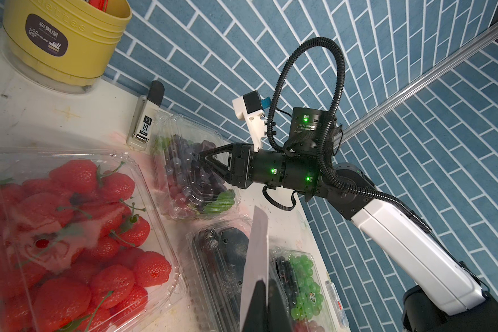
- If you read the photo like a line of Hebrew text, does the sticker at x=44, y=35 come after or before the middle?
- After
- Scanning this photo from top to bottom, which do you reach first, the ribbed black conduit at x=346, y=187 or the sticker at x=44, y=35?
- The sticker
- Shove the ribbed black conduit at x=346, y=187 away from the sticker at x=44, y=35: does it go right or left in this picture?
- Right
